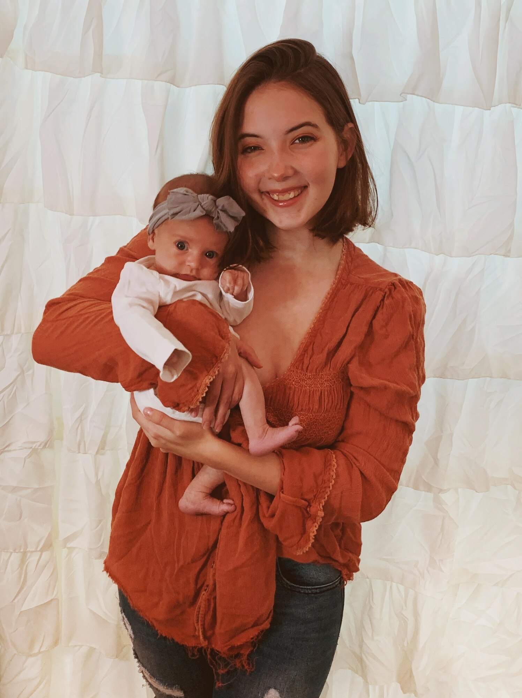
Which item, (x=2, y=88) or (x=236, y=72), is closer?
(x=236, y=72)

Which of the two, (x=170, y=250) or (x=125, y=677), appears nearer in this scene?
(x=170, y=250)

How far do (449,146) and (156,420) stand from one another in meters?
0.87

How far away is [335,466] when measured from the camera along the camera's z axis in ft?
3.41

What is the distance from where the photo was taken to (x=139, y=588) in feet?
3.69

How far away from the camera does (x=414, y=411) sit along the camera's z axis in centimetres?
113

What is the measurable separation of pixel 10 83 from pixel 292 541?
1.19m

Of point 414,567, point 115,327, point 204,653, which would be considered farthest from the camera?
point 414,567

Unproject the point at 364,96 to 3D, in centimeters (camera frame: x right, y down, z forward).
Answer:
(22, -55, 128)

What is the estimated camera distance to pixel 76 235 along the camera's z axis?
4.61 ft

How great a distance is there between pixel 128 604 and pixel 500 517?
0.94m

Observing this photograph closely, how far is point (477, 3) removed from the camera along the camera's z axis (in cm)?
120

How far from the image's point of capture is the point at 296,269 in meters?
1.22

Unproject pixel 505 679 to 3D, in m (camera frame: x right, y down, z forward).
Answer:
(0.65, 0.88, 1.58)

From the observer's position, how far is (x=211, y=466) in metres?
1.04

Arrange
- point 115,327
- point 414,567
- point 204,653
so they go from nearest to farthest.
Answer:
point 115,327 → point 204,653 → point 414,567

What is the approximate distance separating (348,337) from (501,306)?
1.61 ft

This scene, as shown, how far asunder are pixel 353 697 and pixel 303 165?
59.5 inches

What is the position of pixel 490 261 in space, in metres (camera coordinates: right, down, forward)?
(0.53, -0.20, 1.37)

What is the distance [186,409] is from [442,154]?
81cm

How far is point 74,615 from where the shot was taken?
169cm

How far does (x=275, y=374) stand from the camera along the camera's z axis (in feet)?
3.70

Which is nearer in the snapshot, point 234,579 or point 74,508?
point 234,579
